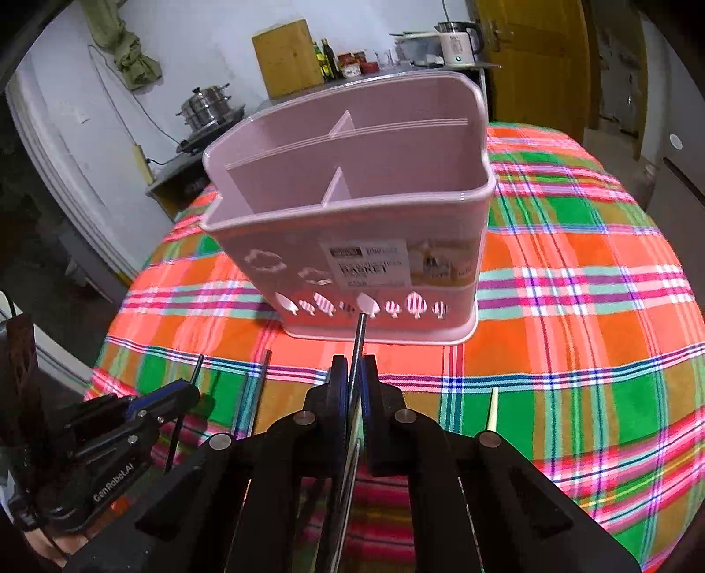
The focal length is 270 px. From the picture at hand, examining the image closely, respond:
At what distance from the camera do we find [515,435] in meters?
0.118

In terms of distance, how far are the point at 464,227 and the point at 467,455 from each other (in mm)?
81

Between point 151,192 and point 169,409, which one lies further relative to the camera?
point 151,192

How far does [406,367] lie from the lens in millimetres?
165

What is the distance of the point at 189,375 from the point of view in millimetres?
207

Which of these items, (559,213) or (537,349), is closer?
(537,349)

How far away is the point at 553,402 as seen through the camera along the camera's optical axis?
11.9cm

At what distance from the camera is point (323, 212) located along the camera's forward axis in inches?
4.03

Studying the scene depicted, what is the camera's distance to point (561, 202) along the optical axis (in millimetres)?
199

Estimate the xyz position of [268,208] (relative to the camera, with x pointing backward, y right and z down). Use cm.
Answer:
(-15.9, -5.2, -5.5)

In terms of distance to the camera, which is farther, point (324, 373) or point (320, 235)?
point (324, 373)

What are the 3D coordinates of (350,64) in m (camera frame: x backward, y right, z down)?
(-1.051, 0.003, -1.227)

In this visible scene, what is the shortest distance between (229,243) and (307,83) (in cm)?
150.9

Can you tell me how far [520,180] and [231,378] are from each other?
341 mm

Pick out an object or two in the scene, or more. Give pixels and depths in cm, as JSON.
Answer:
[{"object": "slim grey stick", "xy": [359, 340], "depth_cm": 13.7}, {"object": "pink utensil basket", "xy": [348, 247], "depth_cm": 11.8}]

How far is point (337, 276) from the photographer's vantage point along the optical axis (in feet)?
0.456

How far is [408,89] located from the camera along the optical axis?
124 millimetres

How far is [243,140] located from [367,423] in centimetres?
18.1
